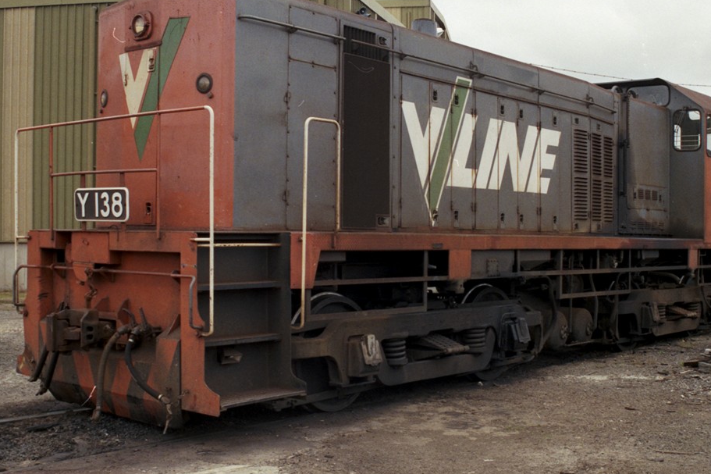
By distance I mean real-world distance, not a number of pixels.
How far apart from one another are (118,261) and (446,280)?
119 inches

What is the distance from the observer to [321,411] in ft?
22.2

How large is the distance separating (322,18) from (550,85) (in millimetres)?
3672

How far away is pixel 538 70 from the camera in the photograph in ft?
30.0

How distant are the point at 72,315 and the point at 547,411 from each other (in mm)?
4079

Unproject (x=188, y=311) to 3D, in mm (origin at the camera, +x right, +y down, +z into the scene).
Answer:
(-1116, 503, 5364)

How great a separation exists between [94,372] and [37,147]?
14072 millimetres

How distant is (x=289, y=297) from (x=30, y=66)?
15509 mm

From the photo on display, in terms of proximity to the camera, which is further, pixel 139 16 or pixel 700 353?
pixel 700 353

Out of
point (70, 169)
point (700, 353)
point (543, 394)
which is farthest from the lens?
point (70, 169)

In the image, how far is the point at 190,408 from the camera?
5.45 meters

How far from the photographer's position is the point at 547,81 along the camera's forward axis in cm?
925

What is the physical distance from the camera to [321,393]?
21.6ft

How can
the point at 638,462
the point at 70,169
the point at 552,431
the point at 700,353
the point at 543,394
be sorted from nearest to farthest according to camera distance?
the point at 638,462 < the point at 552,431 < the point at 543,394 < the point at 700,353 < the point at 70,169

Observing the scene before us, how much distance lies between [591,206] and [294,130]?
202 inches

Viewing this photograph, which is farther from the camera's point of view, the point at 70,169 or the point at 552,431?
the point at 70,169

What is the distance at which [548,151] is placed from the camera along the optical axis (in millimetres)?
9276

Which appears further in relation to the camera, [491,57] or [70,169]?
[70,169]

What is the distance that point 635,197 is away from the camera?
11.0m

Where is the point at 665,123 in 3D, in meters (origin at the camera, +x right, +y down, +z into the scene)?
(4.68, -1.71, 11.63)

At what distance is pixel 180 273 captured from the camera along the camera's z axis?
550cm

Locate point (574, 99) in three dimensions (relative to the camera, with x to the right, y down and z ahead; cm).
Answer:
(275, -173, 975)

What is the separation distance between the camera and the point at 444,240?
7.24 meters
